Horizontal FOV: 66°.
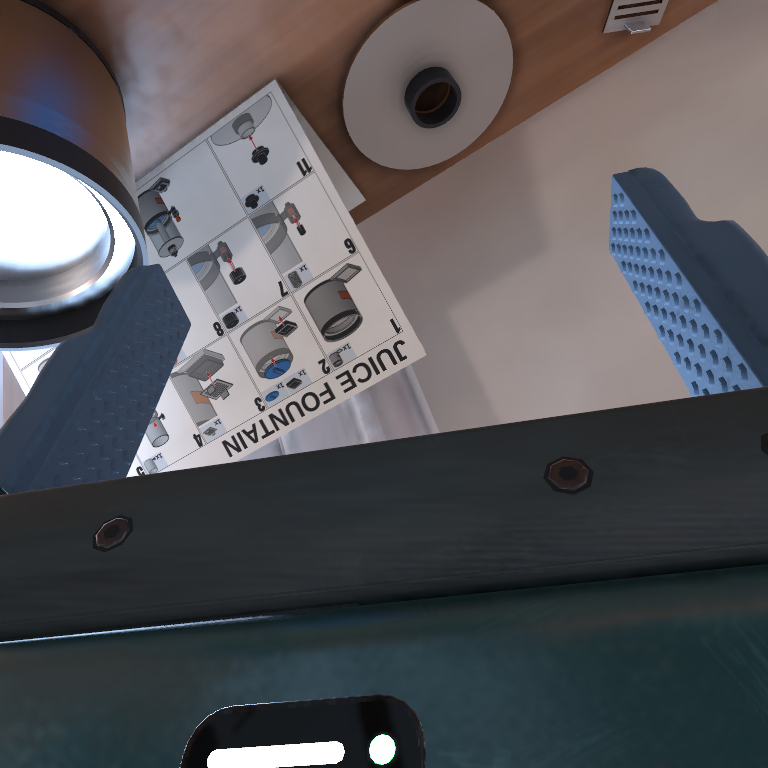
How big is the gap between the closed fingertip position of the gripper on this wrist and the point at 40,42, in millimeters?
434

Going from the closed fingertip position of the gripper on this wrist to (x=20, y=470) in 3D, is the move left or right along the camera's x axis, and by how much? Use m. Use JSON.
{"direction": "left", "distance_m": 0.060}

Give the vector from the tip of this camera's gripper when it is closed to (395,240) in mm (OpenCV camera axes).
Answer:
(19, -195, 788)

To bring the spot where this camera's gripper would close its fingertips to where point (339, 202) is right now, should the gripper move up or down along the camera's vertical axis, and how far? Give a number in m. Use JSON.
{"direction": "up", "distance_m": 0.140}

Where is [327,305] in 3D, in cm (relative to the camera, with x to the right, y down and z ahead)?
(-5.5, -7.7, 57.6)

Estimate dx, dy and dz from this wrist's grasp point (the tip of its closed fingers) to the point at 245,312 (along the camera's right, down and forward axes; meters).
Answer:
(-0.139, -0.040, 0.447)

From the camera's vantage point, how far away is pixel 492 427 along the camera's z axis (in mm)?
67

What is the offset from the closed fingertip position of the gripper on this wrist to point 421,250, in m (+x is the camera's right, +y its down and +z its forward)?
(0.058, -0.173, 0.759)

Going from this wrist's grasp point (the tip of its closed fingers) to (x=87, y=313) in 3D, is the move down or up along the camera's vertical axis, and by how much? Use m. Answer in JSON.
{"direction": "up", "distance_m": 0.028}

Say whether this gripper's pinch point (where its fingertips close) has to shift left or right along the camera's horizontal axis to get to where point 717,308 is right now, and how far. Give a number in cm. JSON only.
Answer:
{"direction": "right", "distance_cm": 5.3}

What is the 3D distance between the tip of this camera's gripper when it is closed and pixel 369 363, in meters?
0.425

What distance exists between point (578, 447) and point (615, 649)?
0.022 m

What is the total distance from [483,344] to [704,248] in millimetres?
707

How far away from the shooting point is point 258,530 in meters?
0.063

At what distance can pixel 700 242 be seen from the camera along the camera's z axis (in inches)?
4.16

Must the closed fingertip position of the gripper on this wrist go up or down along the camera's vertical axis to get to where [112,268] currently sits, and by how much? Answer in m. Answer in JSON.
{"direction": "up", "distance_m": 0.062}

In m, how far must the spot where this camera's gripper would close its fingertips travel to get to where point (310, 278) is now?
0.440

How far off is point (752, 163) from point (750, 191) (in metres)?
0.042

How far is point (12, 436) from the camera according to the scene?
4.19 inches

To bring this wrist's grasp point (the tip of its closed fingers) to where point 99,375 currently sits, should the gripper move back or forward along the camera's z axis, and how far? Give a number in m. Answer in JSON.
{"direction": "back", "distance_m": 0.030}
